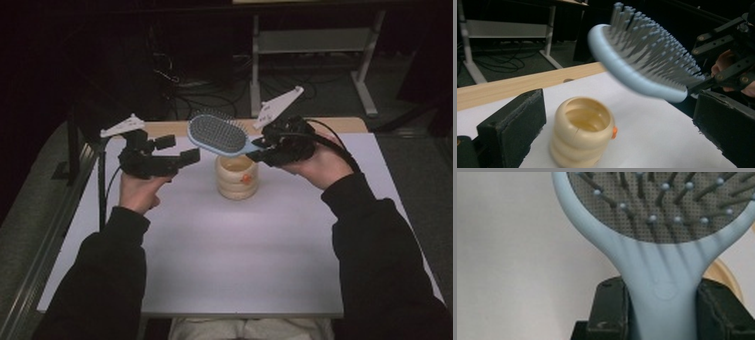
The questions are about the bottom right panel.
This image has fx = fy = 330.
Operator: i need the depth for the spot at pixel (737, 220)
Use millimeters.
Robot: 93
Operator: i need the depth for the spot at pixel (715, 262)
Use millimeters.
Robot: 255
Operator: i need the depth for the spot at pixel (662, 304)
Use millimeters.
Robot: 90
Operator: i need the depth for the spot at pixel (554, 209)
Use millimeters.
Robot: 370
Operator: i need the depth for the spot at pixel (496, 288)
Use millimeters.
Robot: 313
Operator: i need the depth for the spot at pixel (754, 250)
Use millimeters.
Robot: 394
